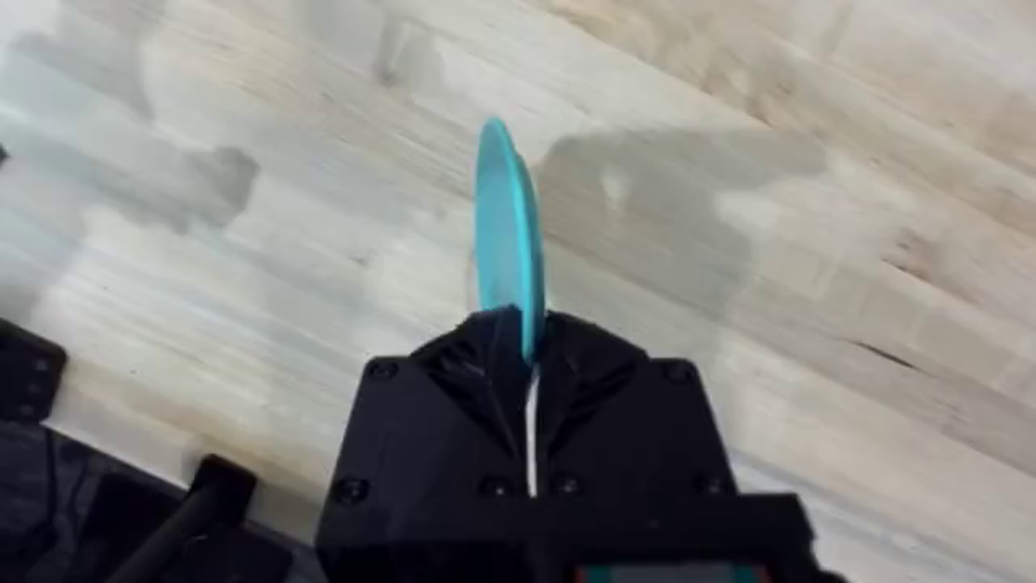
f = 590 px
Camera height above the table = 42.0 cm.
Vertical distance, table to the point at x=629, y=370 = 30.5 cm.
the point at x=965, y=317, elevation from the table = 0.0 cm.
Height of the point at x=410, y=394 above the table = 31.5 cm.
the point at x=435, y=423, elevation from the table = 32.2 cm.
